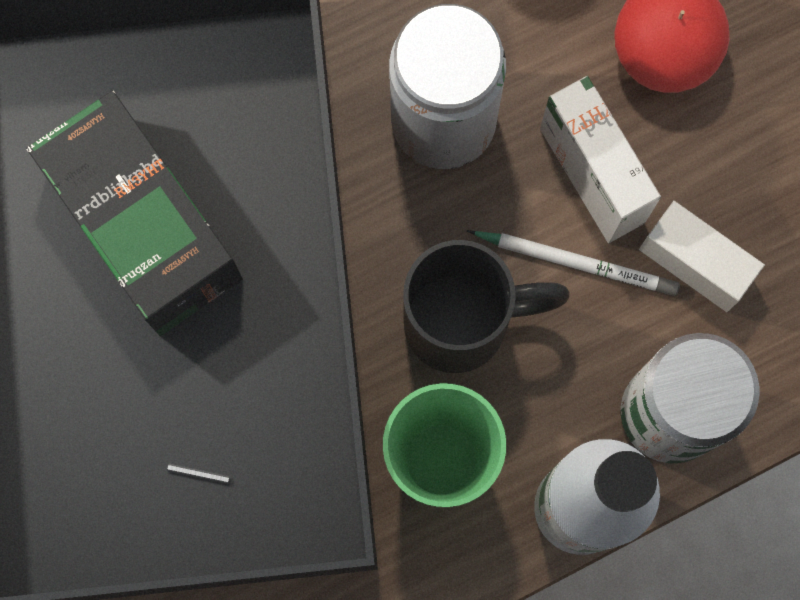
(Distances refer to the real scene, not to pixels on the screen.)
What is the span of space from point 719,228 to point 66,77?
1.459ft

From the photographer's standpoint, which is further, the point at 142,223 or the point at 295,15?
the point at 295,15

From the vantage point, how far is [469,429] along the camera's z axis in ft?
3.50

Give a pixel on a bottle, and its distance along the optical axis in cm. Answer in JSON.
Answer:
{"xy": [597, 498], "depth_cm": 88.0}

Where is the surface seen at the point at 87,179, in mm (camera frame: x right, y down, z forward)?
(-194, -75, 1053)

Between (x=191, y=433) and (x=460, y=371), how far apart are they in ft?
0.58

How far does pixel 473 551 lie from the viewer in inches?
42.50

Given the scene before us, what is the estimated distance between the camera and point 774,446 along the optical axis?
109.1cm

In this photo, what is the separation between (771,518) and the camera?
182.4cm

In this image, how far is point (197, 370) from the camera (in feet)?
3.60

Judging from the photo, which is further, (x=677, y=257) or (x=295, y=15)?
(x=295, y=15)

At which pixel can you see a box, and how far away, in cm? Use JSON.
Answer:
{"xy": [598, 159], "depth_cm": 104.8}

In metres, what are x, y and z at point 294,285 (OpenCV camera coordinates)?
(-0.069, -0.009, 1.108)

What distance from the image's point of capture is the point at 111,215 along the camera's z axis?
1.05m

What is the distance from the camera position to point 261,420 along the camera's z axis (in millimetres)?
1092

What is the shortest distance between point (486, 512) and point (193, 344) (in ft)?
0.71

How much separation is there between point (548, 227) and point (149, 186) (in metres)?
0.26

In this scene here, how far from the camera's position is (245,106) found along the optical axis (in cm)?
113.0
